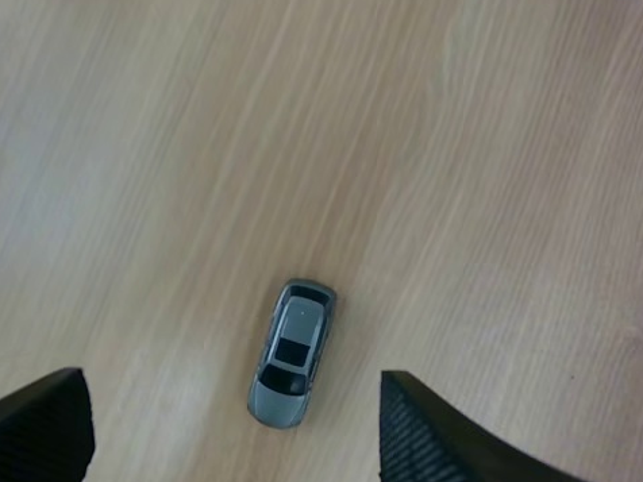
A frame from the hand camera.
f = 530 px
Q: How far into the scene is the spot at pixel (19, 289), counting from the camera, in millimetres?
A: I'd say 239 mm.
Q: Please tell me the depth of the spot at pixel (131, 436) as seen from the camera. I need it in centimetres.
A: The depth is 24.0 cm.
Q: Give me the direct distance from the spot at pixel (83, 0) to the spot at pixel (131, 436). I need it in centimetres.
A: Estimated: 21.1 cm.
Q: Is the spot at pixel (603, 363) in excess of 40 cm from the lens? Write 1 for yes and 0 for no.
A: 0
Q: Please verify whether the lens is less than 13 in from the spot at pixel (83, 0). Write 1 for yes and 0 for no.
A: 1
